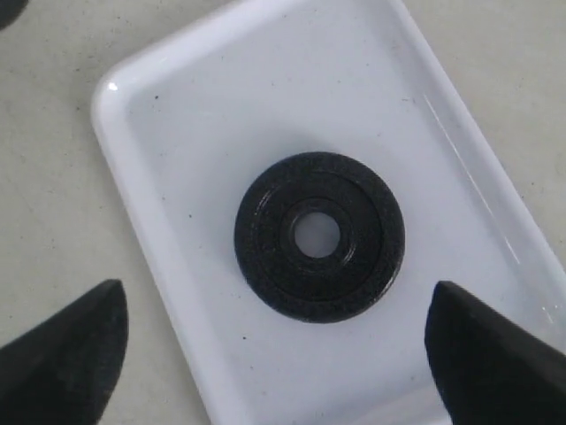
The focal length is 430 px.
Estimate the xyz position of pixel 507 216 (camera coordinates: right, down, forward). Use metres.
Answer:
(0.119, 0.012, 0.232)

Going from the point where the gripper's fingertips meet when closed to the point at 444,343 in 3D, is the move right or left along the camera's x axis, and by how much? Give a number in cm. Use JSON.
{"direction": "right", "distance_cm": 4.1}

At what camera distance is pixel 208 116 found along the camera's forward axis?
27.2cm

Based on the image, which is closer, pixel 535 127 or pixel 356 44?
pixel 535 127

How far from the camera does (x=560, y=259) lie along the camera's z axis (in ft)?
0.75

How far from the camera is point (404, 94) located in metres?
0.25

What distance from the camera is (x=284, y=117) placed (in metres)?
0.26

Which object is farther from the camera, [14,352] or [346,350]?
[346,350]

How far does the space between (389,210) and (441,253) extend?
38mm

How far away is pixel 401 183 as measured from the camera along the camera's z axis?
247 mm

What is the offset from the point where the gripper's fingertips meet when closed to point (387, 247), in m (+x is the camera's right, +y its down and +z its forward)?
(0.057, -0.004, 0.110)

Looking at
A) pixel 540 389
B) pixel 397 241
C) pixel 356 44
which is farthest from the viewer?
pixel 356 44

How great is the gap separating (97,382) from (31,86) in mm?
260

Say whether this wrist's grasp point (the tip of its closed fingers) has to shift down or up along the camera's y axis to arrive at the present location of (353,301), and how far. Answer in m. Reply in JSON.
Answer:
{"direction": "down", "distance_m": 0.024}

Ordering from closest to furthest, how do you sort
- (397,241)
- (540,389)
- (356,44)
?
(540,389) → (397,241) → (356,44)

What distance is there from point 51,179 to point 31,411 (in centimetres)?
23.9

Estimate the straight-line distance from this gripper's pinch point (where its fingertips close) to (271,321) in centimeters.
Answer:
13.5

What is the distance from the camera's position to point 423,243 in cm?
24.1

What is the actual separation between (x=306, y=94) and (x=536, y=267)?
6.17 inches

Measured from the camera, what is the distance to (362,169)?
0.24m

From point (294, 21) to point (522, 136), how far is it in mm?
148

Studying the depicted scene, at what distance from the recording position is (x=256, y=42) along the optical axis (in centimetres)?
27.4

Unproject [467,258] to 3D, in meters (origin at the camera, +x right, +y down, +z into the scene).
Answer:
(0.100, 0.034, 0.236)

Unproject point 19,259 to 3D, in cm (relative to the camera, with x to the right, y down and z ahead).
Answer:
(-16.7, 4.2, 28.1)

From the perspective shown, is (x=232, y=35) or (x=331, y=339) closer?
(x=331, y=339)

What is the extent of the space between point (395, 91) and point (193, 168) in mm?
130

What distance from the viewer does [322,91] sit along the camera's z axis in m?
0.26
